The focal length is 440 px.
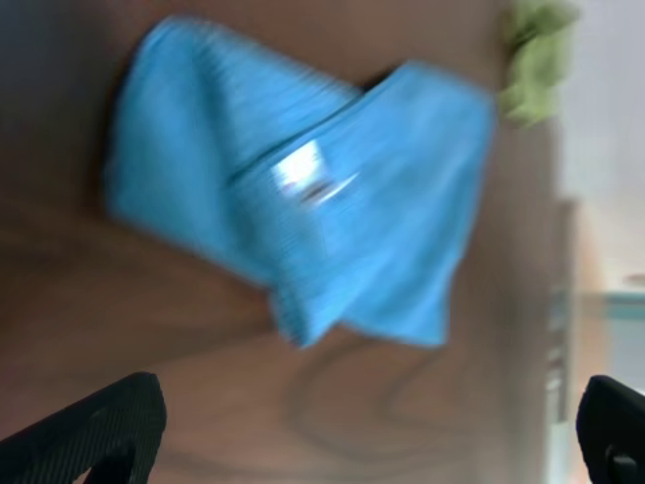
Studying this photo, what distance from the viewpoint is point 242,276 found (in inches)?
7.49

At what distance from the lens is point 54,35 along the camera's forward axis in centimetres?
13.2

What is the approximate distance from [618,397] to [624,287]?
7.010 ft

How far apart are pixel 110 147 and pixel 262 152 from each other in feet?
0.198

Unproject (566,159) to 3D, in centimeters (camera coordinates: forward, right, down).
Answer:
(102.5, 60.7, -20.6)

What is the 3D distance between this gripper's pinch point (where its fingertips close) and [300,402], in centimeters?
13.7

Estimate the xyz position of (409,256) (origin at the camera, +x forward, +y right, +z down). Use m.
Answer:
(0.305, 0.062, 0.010)

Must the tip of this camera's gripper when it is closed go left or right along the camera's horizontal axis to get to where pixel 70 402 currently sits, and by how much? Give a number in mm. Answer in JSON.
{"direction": "left", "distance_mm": 83}

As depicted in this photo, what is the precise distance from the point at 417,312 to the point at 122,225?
0.698ft

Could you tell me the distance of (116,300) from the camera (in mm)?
147

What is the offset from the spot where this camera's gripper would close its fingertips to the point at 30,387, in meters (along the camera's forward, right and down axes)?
(0.034, -0.089, 0.006)

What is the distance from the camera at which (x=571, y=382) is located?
120.7 cm

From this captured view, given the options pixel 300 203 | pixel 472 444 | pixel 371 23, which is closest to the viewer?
pixel 300 203

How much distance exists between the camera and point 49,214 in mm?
131

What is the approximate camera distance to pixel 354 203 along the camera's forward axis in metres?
0.226

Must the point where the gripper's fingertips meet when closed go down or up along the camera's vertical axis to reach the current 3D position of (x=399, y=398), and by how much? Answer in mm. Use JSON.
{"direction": "down", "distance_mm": 79}

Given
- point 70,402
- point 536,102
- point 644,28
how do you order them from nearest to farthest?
point 70,402 → point 536,102 → point 644,28

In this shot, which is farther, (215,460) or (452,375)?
(452,375)

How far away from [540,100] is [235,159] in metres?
0.613

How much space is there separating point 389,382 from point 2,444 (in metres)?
0.255

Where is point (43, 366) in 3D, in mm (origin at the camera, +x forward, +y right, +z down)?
(131, -78, 35)

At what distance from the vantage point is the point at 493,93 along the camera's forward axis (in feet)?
1.673

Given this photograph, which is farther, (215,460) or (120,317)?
(215,460)

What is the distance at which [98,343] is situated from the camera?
14.3cm

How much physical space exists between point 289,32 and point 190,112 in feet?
0.263

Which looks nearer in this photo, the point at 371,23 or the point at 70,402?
the point at 70,402

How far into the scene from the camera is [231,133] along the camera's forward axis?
0.175 metres
